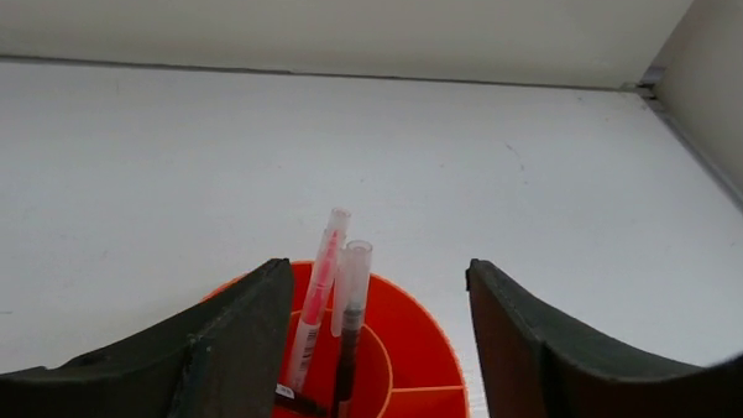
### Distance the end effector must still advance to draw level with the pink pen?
29 millimetres.

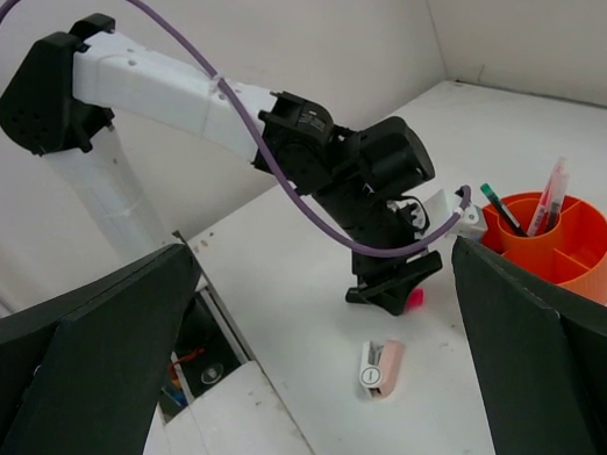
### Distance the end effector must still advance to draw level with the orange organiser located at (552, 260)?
155 millimetres.

